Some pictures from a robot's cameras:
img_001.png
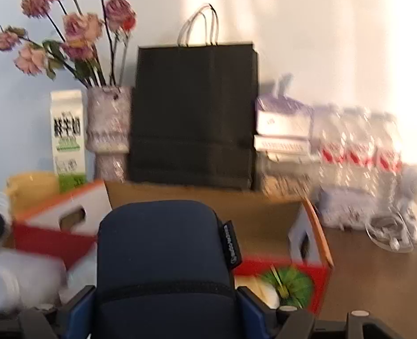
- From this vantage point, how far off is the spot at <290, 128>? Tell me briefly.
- 58 cm.
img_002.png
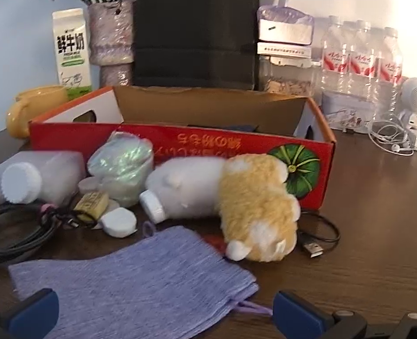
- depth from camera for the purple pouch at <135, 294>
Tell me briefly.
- I'd say 20 cm.
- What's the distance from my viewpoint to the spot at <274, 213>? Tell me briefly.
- Maybe 22 cm.
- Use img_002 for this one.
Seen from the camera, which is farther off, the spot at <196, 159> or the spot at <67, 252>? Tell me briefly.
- The spot at <196, 159>, I'd say.
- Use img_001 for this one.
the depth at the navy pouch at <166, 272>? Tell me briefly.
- Depth: 12 cm.
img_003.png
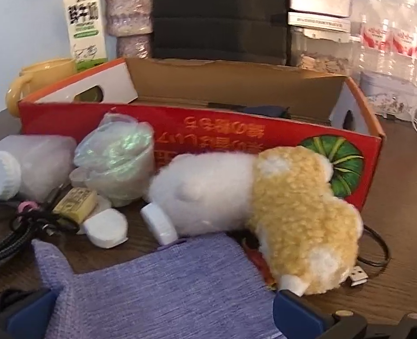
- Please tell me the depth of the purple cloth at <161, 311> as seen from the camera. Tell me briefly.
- Close to 16 cm.
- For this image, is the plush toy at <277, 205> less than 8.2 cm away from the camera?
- Nope.
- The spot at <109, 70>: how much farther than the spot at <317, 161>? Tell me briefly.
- Looks like 23 cm.
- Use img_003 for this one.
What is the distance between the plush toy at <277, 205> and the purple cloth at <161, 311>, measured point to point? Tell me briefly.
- roughly 8 cm
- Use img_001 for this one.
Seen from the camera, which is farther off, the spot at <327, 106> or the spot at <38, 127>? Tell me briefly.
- Farther: the spot at <38, 127>
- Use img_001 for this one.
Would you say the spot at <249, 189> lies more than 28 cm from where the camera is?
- Yep.
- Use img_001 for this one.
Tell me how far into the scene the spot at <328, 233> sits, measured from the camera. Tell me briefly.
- 55 cm or so.
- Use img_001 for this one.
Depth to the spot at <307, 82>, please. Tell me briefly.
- Approximately 69 cm.
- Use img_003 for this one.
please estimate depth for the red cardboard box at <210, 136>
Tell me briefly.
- Maybe 25 cm.
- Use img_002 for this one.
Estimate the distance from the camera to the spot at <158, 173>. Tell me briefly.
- Estimated at 28 cm.
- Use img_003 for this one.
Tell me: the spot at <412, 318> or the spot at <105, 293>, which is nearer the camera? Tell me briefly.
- Should be the spot at <412, 318>.
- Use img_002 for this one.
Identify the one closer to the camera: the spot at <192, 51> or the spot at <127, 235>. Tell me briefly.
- The spot at <127, 235> sits closer.
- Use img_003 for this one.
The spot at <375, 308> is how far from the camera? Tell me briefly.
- Around 17 cm.
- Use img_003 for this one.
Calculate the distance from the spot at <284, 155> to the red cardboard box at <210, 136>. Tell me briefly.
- Roughly 6 cm in a straight line.
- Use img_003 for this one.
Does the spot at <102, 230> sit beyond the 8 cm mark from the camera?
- Yep.
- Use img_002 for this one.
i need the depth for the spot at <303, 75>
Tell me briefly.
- 60 cm from the camera.
